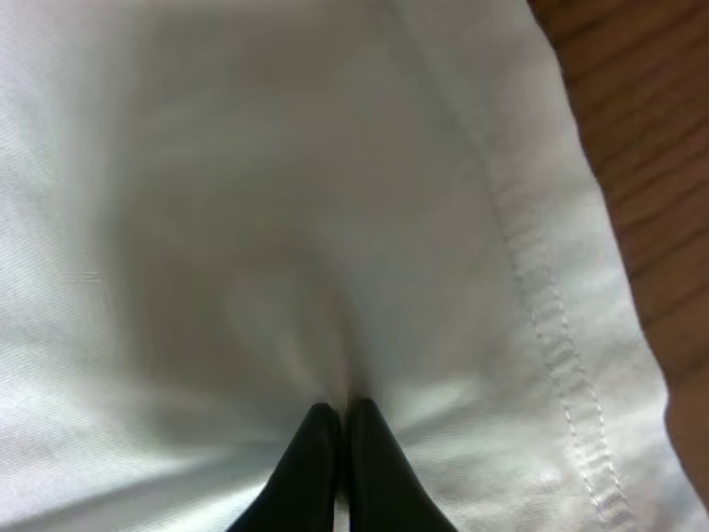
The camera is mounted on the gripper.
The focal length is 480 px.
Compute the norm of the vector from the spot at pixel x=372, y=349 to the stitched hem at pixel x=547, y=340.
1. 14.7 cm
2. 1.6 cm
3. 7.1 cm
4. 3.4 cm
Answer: 4
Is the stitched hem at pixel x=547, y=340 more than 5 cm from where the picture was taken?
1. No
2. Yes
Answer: 2
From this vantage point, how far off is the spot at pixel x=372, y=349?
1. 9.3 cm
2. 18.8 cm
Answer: 1
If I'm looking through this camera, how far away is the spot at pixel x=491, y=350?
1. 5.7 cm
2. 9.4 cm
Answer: 2
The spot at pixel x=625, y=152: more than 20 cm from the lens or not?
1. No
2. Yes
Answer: 1
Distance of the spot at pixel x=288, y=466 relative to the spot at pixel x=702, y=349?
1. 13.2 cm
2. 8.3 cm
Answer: 2
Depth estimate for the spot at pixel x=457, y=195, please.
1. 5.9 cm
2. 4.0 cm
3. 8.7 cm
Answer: 3
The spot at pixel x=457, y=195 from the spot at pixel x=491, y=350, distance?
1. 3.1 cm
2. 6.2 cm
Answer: 1
